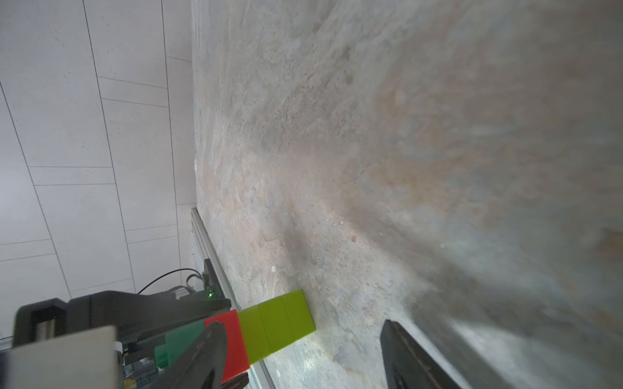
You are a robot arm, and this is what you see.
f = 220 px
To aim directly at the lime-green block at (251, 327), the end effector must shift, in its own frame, down.
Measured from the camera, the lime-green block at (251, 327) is 6.1 inches away.
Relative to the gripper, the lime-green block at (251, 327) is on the left.
